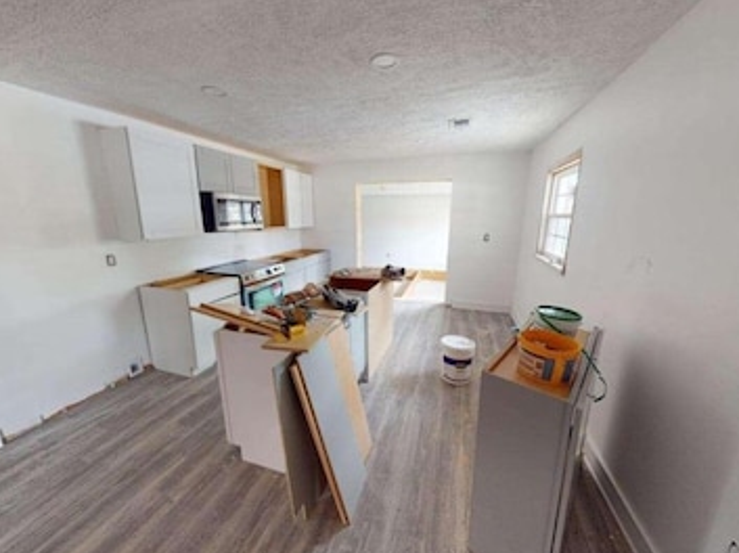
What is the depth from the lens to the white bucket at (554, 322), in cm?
160.1
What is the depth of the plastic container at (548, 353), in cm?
127.2
